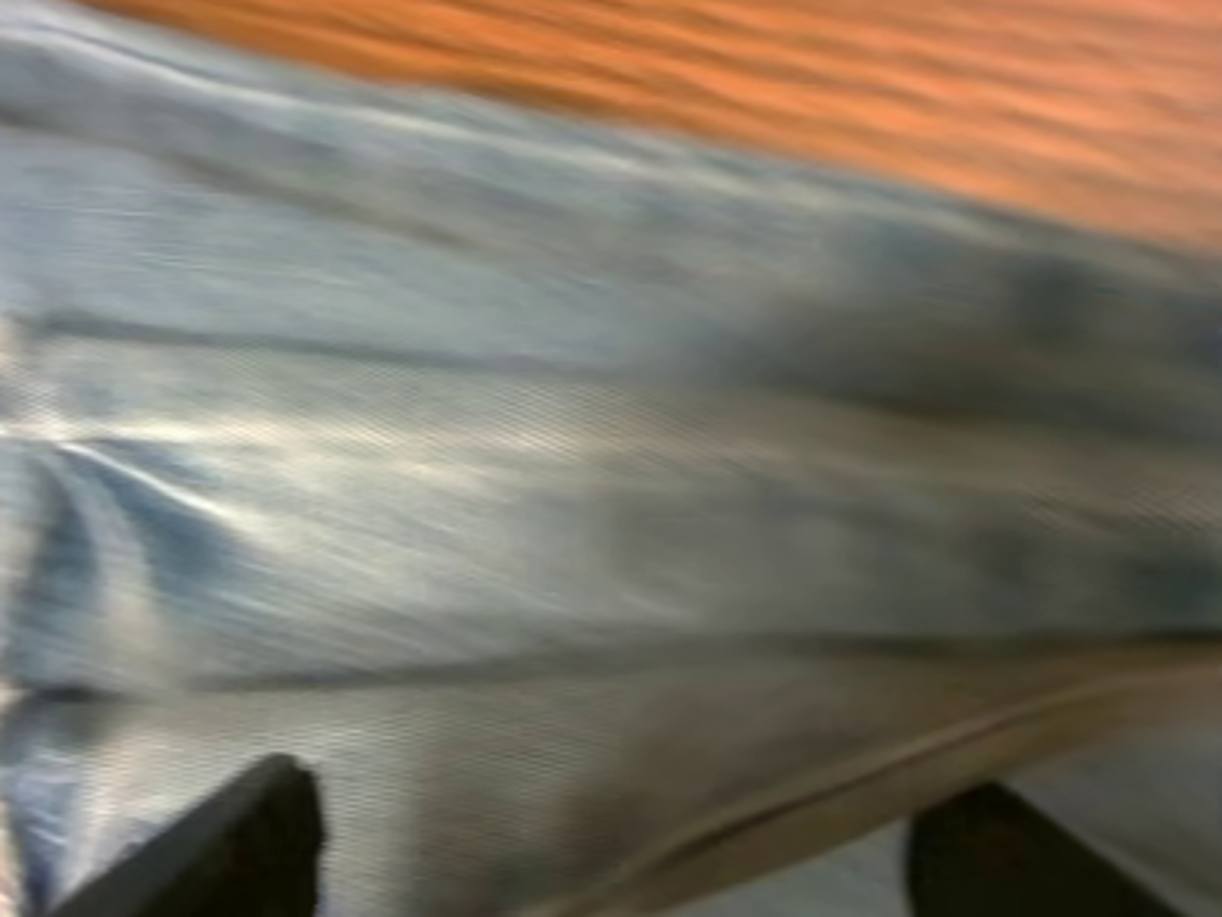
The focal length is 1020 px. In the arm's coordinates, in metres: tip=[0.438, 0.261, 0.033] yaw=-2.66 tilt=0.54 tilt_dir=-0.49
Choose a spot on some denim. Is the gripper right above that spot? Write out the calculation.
Denim: pixel (653, 488)
Where the gripper would land: (712, 706)
Error right in the image ≈ -0.008 m
Error up in the image ≈ 0.029 m
Image right, in the arm's axes = (cos(yaw), sin(yaw)) = (cos(-2.66), sin(-2.66)) = (-0.886, -0.463)
Image up, in the arm's axes = (-sin(yaw), cos(yaw)) = (0.463, -0.886)
Move = error right * image right + error up * image up = -0.008 * (-0.886, -0.463) + 0.029 * (0.463, -0.886) = (0.021, -0.022) m
Target = tip + move = (0.438, 0.261) + (0.021, -0.022) = (0.459, 0.239) m
Length of the move = sqrt(0.021^2 + (-0.022)^2) = 0.030 m
Lined up (within 0.02 m)? 0.030 >= 0.02, so no
